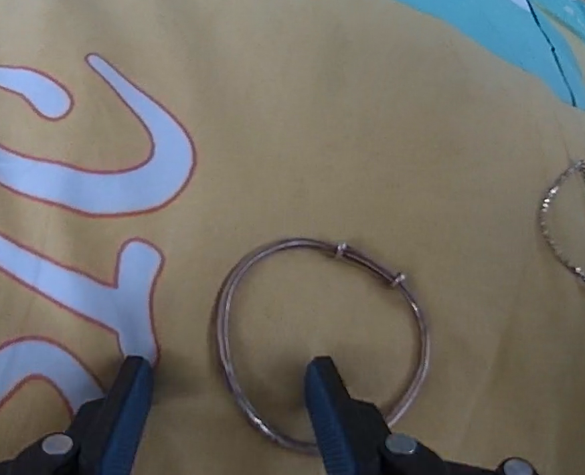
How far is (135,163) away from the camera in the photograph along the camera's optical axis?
0.119m

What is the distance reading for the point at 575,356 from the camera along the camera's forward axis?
0.468ft

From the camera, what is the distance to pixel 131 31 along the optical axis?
5.63 inches

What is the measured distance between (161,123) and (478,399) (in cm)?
14.2

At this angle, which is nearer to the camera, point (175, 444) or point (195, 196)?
point (175, 444)

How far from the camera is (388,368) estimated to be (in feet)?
0.392

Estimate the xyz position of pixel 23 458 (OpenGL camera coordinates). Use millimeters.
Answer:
(-51, -43, -59)

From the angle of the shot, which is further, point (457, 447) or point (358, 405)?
point (457, 447)

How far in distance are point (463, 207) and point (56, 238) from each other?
14.5 centimetres

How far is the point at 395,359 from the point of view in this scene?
12.1 cm

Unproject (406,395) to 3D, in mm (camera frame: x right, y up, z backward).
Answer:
(37, -48, -117)

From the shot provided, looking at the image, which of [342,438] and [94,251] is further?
[94,251]

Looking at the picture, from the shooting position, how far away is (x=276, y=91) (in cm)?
15.3

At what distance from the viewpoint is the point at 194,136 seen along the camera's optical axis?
131mm

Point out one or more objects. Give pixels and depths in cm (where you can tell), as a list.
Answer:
- yellow printed bedspread [302,110]: 15.2 cm
- necklace [544,217]
- thin metal bangle [294,244]

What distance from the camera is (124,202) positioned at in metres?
0.113

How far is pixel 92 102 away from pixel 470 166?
15.2 centimetres

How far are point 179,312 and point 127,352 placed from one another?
0.059 feet
